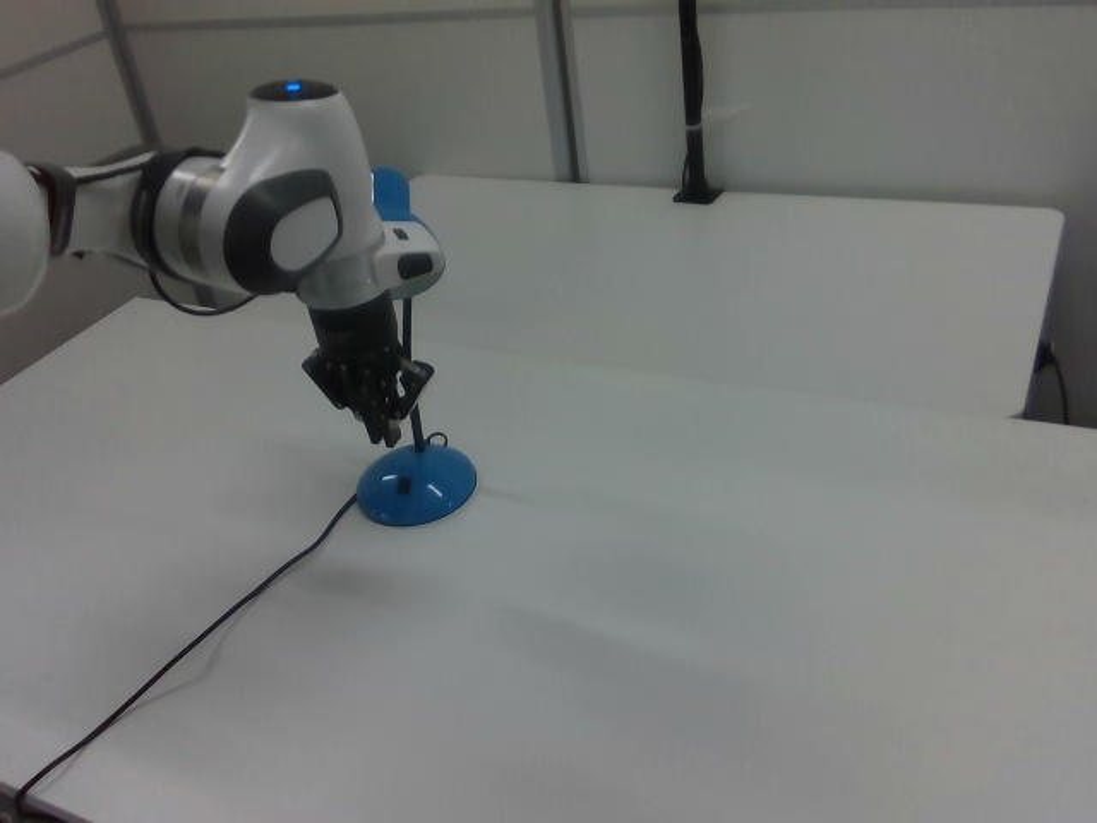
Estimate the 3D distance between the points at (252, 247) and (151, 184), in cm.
10.4
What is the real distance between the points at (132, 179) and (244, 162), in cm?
9.5
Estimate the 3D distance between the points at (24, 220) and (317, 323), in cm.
33.7
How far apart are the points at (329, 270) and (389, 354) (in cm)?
11.0
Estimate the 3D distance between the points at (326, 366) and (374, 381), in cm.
6.2
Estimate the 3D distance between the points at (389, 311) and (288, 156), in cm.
18.9
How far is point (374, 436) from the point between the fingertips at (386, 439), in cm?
1.4
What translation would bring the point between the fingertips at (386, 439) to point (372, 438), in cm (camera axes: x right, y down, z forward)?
-1.2, -0.2, -1.0
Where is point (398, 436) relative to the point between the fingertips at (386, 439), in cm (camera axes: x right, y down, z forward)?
1.5, -0.4, -2.0
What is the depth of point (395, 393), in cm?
100.2
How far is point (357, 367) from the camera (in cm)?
97.0
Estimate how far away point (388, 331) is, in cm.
93.6
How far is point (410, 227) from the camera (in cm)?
93.2
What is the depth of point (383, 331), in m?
0.929
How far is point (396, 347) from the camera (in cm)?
95.3
